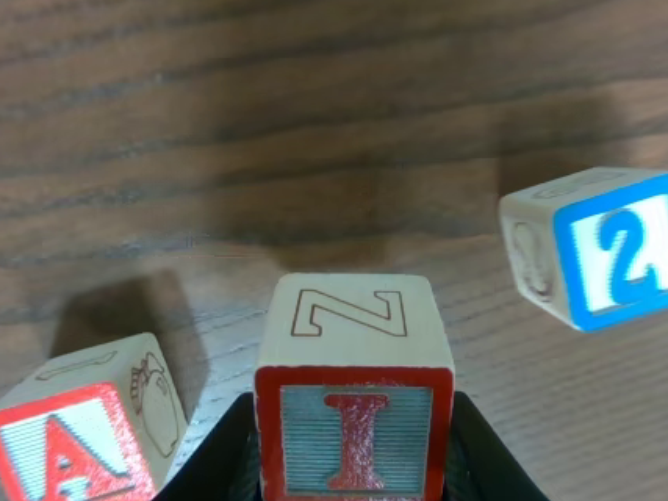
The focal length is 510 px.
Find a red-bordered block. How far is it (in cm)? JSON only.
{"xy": [58, 440], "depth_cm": 10.6}
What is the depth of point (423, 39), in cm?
12.9
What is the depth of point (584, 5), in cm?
13.1
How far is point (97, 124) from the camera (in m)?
0.125
